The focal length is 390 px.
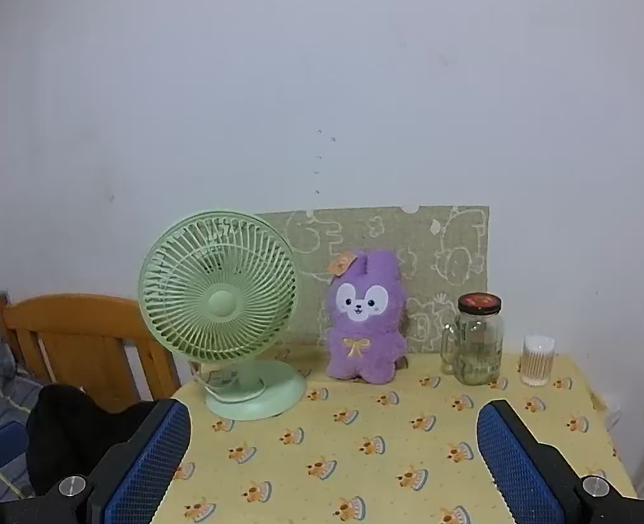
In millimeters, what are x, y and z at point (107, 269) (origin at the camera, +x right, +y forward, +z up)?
(-533, 874, -10)

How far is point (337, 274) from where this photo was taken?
68.7 cm

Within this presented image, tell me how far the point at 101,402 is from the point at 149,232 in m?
0.58

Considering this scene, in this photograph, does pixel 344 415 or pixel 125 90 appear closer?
pixel 344 415

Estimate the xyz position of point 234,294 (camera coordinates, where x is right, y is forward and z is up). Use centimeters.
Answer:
(-11.0, 48.3, -3.9)

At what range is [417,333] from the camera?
72.1cm

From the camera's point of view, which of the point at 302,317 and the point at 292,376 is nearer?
the point at 292,376

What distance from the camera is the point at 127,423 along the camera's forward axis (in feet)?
2.93

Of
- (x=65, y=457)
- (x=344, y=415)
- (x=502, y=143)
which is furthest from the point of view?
(x=65, y=457)

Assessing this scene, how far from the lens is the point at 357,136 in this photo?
0.66 metres

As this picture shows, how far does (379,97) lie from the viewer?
2.088 ft

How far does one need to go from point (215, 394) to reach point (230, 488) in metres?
0.18

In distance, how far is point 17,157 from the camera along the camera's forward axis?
34.87 inches

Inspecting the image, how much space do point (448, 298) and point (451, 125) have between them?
309mm

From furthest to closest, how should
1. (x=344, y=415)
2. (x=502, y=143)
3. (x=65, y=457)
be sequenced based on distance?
1. (x=65, y=457)
2. (x=502, y=143)
3. (x=344, y=415)

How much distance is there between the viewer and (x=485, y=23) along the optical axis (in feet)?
1.82

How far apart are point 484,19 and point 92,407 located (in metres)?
1.22

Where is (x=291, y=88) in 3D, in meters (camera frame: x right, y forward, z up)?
(-0.057, 0.669, 0.318)

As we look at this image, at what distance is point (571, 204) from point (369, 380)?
0.48 m

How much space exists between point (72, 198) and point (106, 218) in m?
0.14

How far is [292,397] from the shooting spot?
2.002 ft

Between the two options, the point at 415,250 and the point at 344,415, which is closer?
the point at 344,415

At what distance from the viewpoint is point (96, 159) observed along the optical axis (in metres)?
0.81
